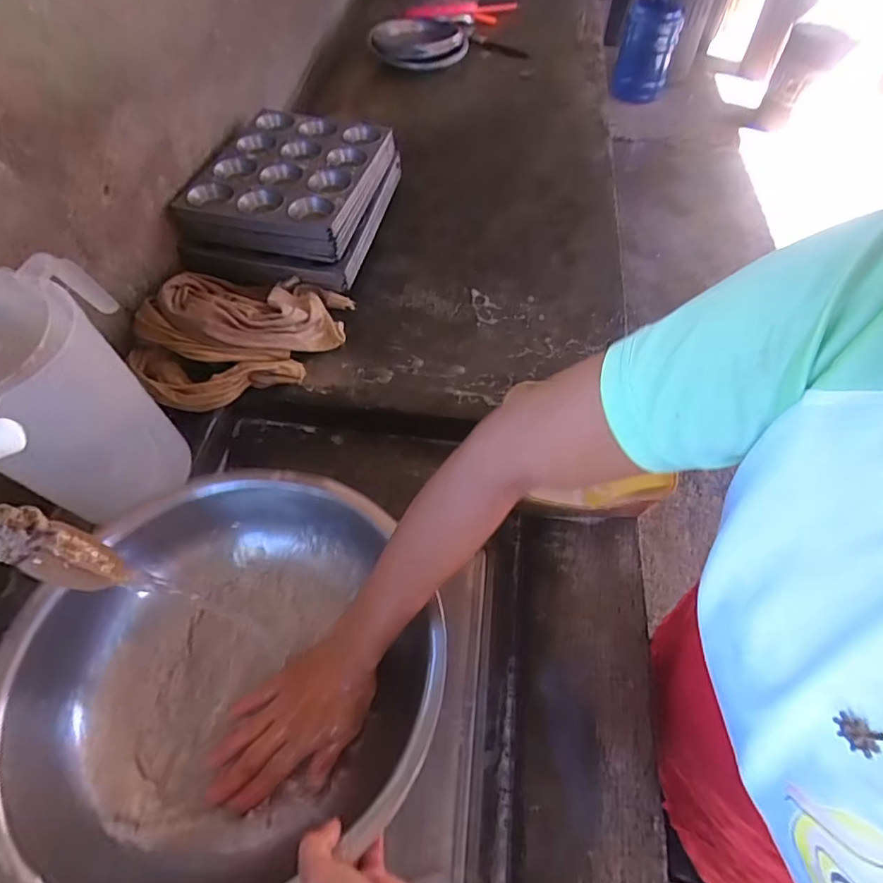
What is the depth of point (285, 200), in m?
0.819
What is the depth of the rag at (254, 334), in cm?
73.7
